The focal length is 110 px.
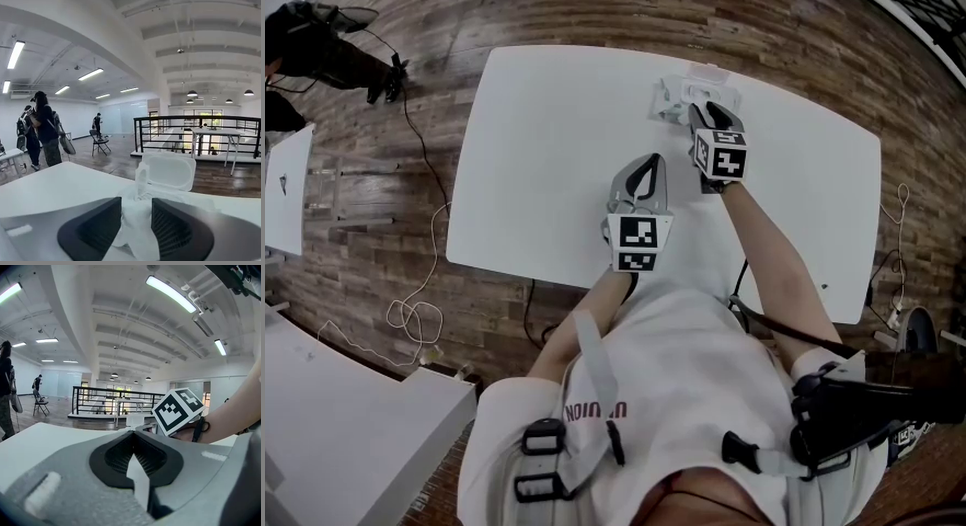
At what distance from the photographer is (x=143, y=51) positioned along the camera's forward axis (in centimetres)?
284.8

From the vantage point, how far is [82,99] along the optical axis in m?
5.793

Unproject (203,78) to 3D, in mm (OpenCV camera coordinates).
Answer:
(3738, -2861, 4678)

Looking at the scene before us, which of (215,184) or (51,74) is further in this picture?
(51,74)

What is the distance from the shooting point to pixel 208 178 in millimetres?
1297

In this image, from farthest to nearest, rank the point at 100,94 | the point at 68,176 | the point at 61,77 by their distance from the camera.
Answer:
the point at 100,94 → the point at 61,77 → the point at 68,176

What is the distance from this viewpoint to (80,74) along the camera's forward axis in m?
4.596

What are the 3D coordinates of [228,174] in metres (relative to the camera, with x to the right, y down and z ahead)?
(1.687, 0.696, 1.265)

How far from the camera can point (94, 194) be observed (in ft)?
0.865

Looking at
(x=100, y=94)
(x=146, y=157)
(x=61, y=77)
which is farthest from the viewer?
(x=100, y=94)

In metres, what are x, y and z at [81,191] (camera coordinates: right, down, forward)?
(-0.156, 0.184, 0.279)

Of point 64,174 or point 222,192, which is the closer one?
point 64,174

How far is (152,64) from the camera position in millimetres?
3724

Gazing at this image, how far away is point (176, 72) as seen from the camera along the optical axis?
15.440 feet

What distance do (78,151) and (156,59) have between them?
4.742 meters

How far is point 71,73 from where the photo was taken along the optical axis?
4.296 m

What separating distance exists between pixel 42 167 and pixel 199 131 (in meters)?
3.851

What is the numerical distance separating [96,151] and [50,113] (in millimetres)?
2196

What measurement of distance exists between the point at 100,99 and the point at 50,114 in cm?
492.0

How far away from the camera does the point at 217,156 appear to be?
5.996 feet

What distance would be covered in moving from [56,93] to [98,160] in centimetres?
418.9

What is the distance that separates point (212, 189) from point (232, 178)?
1.686 ft
